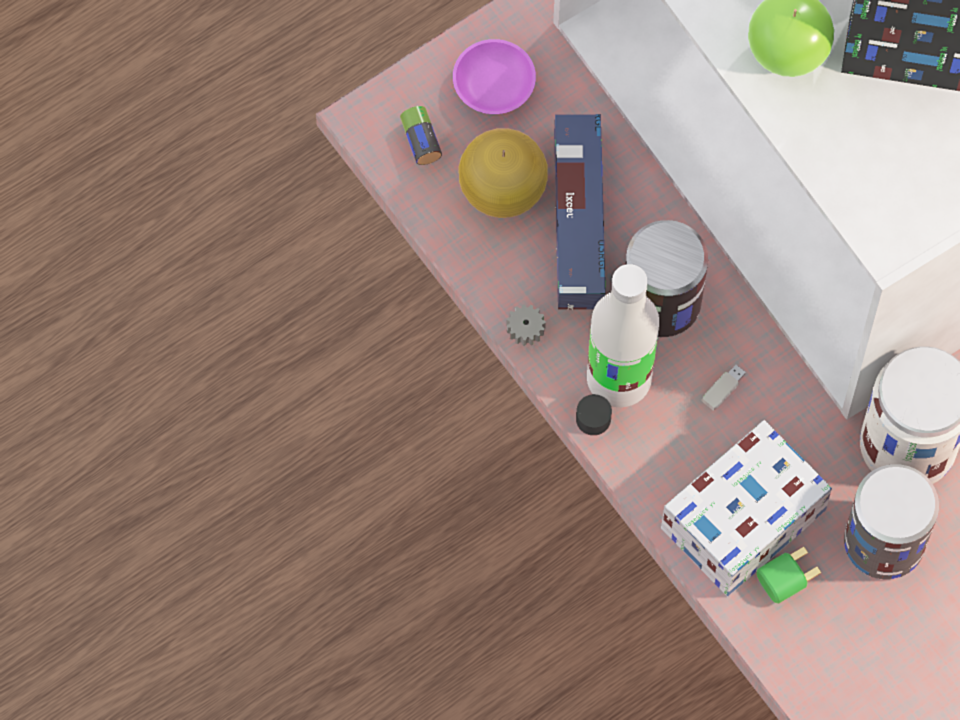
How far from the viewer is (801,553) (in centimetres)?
332.8

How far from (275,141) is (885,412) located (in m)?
1.330

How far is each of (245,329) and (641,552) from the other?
1.750ft

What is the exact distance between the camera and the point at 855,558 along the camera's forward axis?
3319 millimetres

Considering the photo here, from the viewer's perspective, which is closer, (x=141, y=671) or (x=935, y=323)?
(x=935, y=323)

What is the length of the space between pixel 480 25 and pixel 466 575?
34.22 inches

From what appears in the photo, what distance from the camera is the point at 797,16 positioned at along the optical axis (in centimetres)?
312.1

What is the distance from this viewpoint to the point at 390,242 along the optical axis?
434.8 cm

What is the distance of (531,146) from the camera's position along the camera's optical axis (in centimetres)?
341.8

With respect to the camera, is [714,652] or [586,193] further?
[714,652]

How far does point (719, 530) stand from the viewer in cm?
328.4

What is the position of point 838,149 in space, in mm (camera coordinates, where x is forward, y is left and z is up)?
(3150, -306, 180)

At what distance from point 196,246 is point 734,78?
129.9 centimetres

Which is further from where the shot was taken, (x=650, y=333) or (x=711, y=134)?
(x=711, y=134)

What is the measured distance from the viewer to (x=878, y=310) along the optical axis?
3.147 m

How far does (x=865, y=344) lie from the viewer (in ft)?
10.571

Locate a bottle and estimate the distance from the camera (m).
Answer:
(623, 340), 3.255 m

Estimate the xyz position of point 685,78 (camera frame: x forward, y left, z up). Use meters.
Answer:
(3.509, -0.195, 0.268)

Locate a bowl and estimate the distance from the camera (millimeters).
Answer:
(494, 76), 3513 millimeters
